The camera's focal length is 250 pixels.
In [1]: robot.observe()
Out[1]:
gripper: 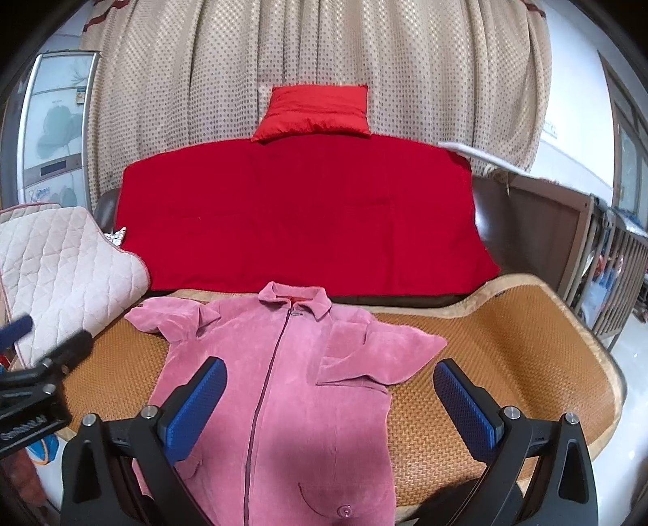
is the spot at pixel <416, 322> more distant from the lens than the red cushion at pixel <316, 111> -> no
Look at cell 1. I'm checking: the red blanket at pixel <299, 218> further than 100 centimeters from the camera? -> no
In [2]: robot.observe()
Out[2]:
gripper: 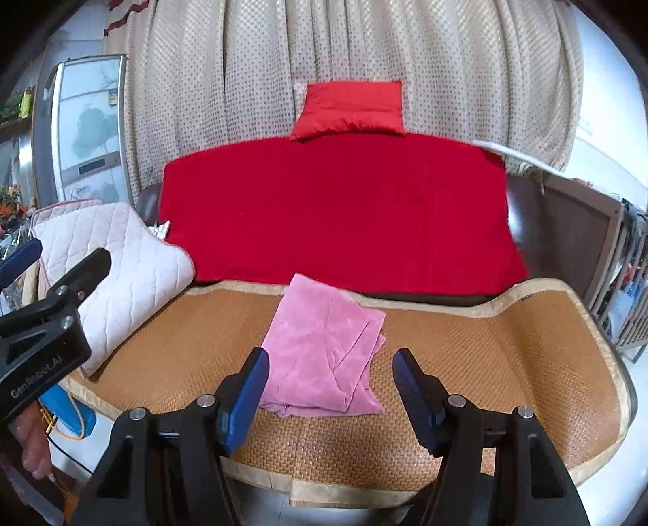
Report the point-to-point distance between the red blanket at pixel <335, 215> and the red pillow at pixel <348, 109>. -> 41.8 centimeters
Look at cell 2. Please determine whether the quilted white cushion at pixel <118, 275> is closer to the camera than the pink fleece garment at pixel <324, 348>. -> no
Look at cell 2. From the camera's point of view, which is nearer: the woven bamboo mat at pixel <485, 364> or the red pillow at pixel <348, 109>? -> the woven bamboo mat
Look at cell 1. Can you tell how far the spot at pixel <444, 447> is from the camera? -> 28.7 centimeters
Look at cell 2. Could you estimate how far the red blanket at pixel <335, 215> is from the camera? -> 73.9 centimeters
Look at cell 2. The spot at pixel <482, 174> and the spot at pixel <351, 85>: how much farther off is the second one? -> 11.4 centimeters
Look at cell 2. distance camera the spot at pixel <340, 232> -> 73.3 centimeters
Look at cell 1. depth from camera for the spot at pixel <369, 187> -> 71.8 centimeters
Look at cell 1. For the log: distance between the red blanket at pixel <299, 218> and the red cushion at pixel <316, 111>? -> 45.5 centimeters
